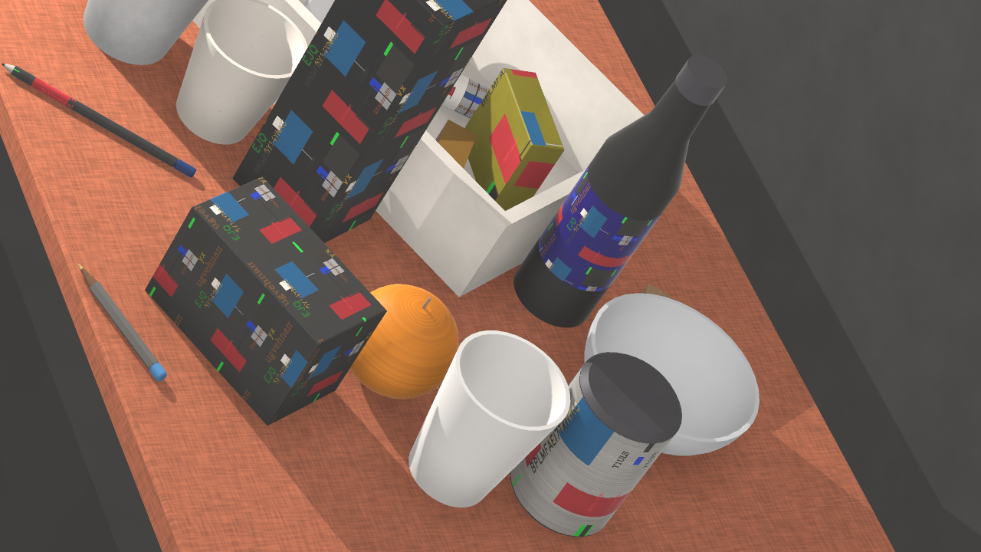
Input: What is the depth value of the box seen at <264, 300>? Use metres. Leave out the unit.
Output: 1.95
Input: In three-dimensional space, how far apart are the bottle seen at <616, 202> and the surface at <330, 192>? Use metres. Leave out the unit.
Output: 0.19
Input: In this picture, how far from the camera is the bowl seen at <686, 363>? Use metres. Leave out the unit.
Output: 2.19
